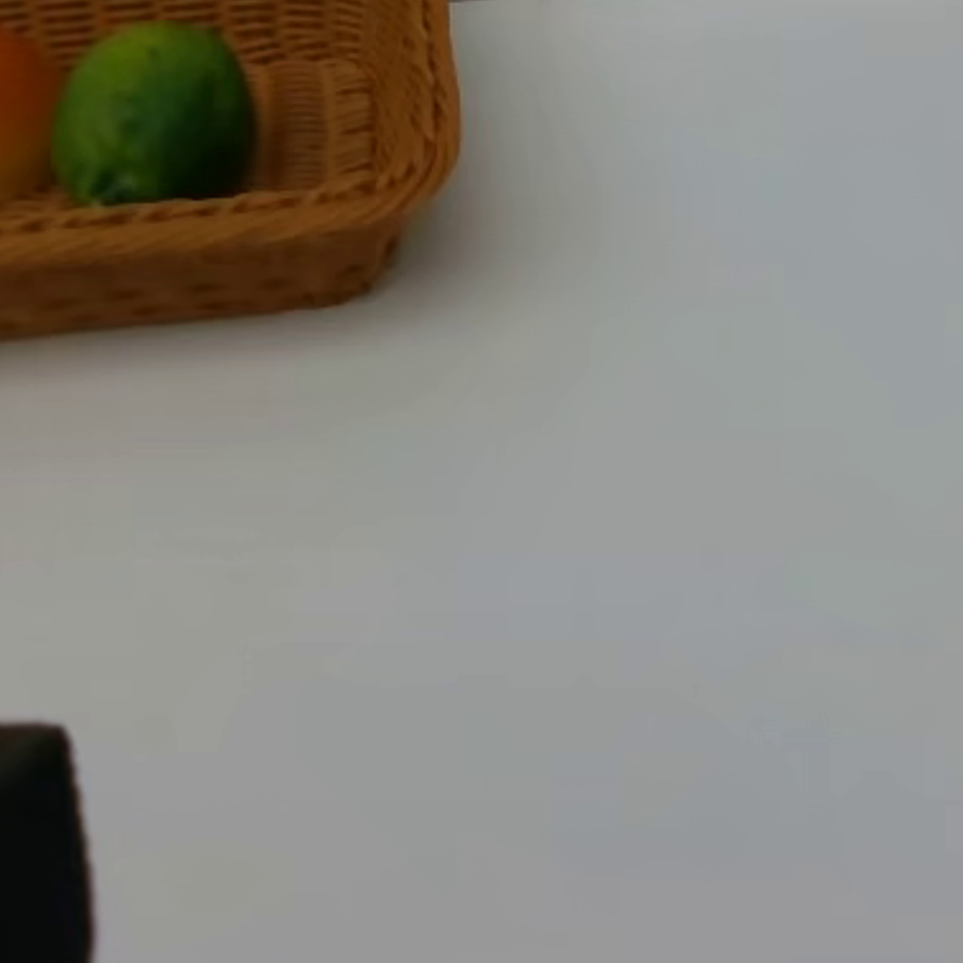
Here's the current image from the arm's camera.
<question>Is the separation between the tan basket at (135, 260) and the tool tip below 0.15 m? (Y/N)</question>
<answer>N</answer>
